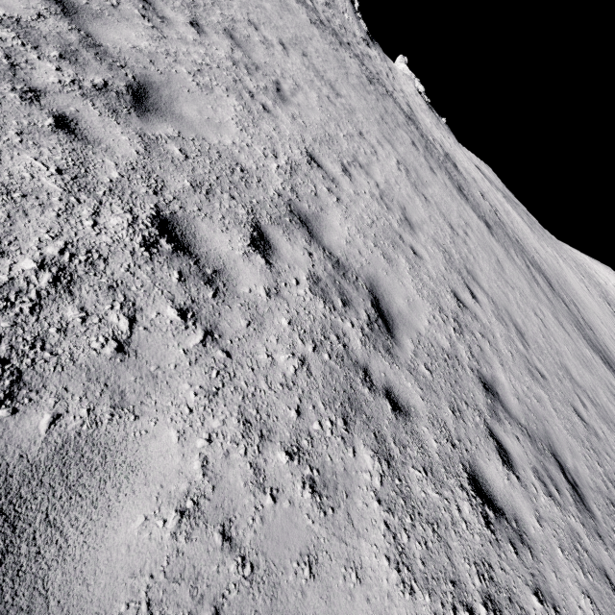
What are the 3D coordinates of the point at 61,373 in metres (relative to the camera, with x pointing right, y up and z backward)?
(-1.35, -0.36, -1.68)

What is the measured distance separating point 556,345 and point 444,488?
30.9ft

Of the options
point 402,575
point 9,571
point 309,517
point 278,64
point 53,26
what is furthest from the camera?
point 278,64

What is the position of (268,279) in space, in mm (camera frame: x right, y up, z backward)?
(-409, 298, -3232)

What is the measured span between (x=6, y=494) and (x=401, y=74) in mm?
42490

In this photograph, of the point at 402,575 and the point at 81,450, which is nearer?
the point at 81,450

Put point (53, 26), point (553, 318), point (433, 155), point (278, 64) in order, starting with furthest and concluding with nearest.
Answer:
point (433, 155), point (553, 318), point (278, 64), point (53, 26)

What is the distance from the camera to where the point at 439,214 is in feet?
31.7

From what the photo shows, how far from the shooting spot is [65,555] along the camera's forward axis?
4.31ft

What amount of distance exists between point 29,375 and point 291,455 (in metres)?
1.63

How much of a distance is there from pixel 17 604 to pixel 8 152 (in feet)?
9.08

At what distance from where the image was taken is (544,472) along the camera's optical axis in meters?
4.46

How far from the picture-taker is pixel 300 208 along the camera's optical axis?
183 inches

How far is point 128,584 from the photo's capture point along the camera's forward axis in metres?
1.37

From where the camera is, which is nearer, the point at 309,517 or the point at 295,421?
the point at 309,517

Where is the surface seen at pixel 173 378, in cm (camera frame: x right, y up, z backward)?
(-88, -47, -203)

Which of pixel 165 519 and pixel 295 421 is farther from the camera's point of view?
pixel 295 421

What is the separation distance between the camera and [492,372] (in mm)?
5453

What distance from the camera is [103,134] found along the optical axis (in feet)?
9.85

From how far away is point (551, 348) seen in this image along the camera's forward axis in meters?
9.11

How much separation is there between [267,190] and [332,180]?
2066 millimetres

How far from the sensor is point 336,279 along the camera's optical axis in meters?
4.10

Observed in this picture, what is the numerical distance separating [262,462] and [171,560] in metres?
0.69
